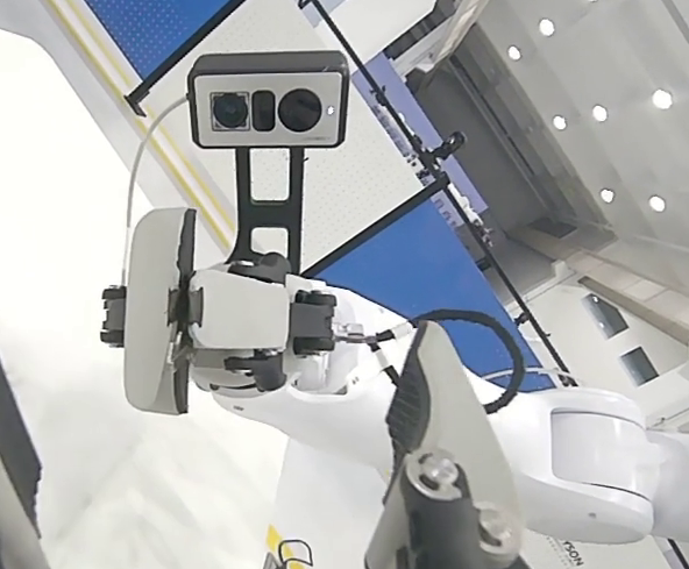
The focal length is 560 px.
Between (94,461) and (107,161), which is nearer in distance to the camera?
(94,461)

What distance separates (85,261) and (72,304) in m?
0.065

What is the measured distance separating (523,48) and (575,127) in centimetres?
112.8

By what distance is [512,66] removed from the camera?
734.5cm

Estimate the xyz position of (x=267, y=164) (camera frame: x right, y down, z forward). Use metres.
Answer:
(-0.421, -0.656, 3.096)

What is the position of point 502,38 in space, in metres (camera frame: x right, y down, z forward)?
(1.824, -2.895, 7.302)

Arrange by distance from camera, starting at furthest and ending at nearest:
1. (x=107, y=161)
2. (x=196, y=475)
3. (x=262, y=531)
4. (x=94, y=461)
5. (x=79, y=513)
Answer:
(x=107, y=161) > (x=262, y=531) > (x=196, y=475) > (x=94, y=461) > (x=79, y=513)

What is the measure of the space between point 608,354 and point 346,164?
17.479 ft

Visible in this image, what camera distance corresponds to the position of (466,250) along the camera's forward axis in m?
3.266

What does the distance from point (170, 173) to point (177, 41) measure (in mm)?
699

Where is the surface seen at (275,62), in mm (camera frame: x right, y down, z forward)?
(-33, -107, 276)

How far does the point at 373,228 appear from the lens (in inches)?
127.65

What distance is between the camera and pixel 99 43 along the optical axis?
118.54 inches

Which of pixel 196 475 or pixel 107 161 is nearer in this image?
pixel 196 475

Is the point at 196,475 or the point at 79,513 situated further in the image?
the point at 196,475

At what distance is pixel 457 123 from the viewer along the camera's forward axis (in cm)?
761.0

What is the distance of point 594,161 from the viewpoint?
296.98 inches

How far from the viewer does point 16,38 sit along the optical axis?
584mm

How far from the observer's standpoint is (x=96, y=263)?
48.2cm

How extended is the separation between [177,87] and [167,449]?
2.979 metres

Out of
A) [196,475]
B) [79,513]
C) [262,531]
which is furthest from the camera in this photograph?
[262,531]

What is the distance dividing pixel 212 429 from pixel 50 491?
235mm

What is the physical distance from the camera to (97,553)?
304 mm
